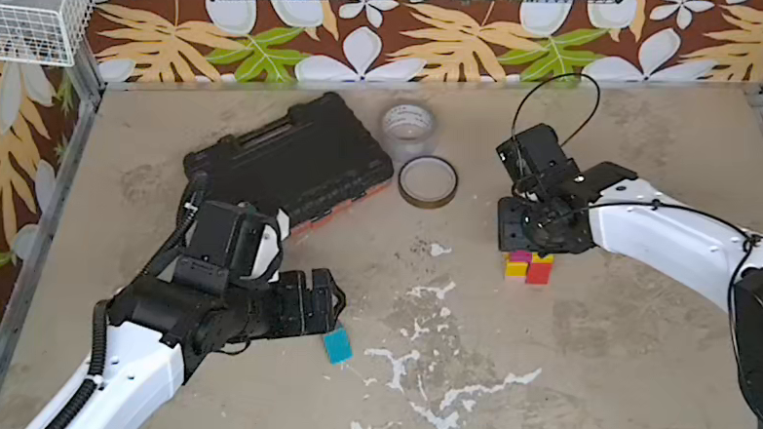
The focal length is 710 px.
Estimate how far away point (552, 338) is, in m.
0.941
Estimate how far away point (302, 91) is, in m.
1.271
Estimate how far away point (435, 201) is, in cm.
107.9
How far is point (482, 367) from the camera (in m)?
0.917
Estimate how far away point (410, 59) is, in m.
1.228
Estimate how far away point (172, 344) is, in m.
0.546
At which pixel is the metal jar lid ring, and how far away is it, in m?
(422, 175), 1.105 m
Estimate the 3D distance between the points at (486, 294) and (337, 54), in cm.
48.8
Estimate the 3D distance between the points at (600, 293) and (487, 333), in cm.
17.3
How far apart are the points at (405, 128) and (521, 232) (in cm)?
36.1
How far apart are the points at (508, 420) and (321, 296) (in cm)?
31.4
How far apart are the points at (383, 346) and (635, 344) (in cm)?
33.3
